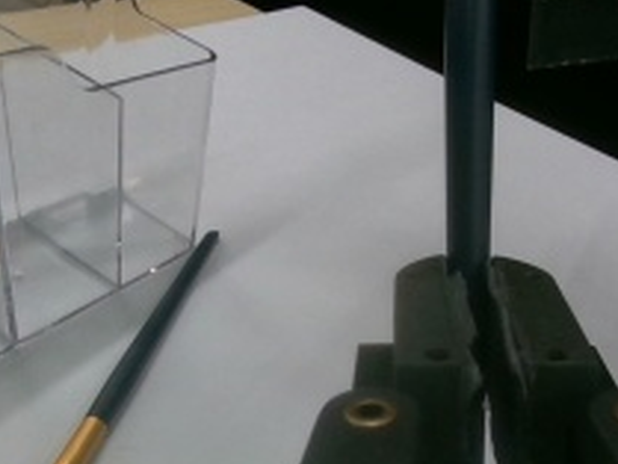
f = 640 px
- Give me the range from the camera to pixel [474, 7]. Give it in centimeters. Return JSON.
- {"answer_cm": 8.6}
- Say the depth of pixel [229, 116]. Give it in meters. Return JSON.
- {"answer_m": 0.380}
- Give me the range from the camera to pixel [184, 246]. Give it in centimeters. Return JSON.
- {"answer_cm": 27.3}
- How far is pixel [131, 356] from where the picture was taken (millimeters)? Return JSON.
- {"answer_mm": 221}
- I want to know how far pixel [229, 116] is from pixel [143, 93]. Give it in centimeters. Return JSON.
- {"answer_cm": 17.3}
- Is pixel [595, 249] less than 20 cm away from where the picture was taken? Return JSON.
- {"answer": false}
